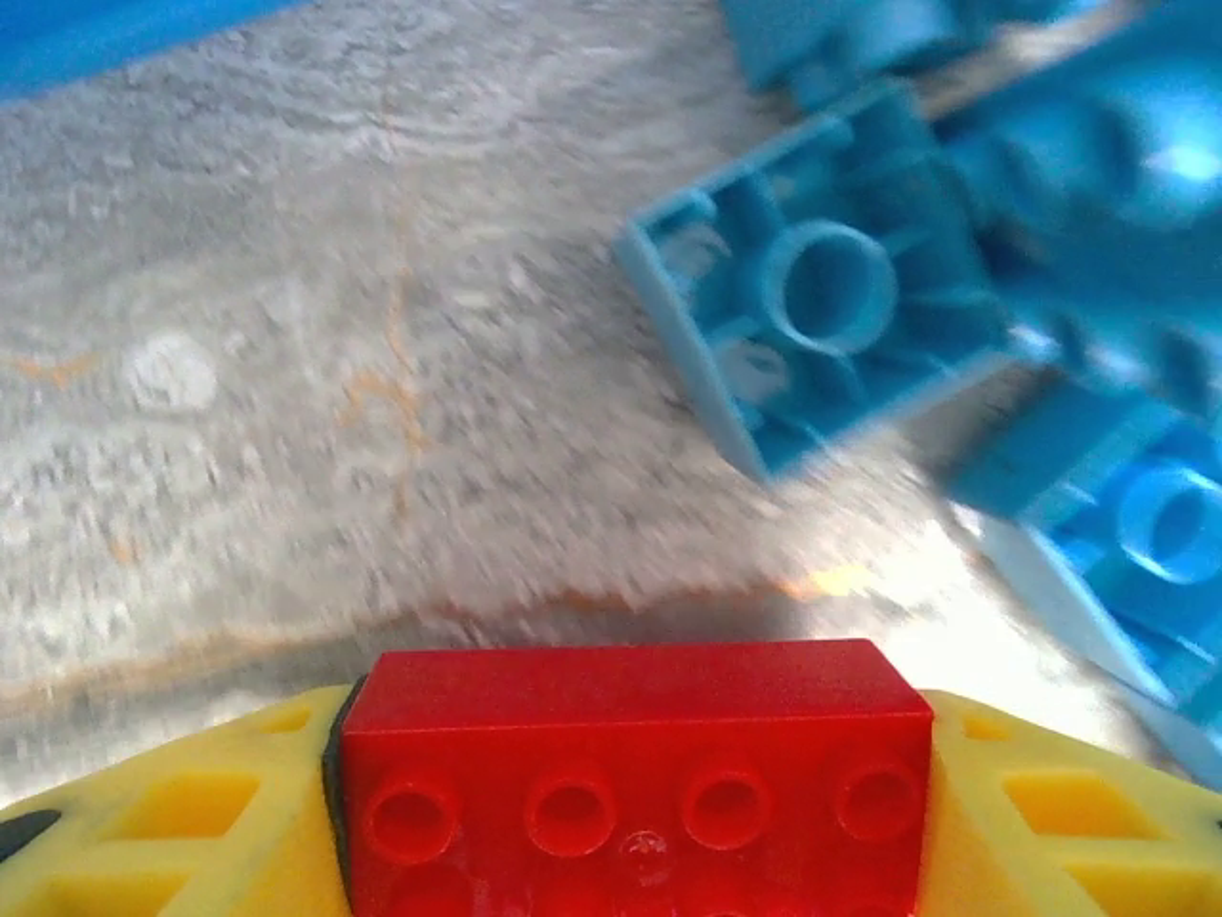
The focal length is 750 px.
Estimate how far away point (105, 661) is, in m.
0.098
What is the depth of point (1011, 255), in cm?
7.7
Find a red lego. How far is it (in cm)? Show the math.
Pixel: (745, 778)
Edge pixels: (344, 778), (927, 778)
Span in the image = 927 - 344 = 583 px
Physical span: about 5.9 cm
Distance = focal length * physical span / span in the image = 750 * 5.9 / 583 = 7.6 cm
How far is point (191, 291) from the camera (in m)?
0.091
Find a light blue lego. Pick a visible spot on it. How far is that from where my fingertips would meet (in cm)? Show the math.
Where the fingertips would meet: pixel (630, 741), depth: about 9.3 cm
Light blue lego: pixel (812, 285), depth: about 8.6 cm
Ahead = object depth - fingertip depth = 8.6 - 9.3 = -0.7 cm
Right of the fingertips: about 2.1 cm
Down from the fingertips: about -5.5 cm
Total distance = sqrt(ahead^2 + right^2 + down^2) = sqrt((-0.7)^2 + 2.1^2 + (-5.5)^2) = 5.9 cm
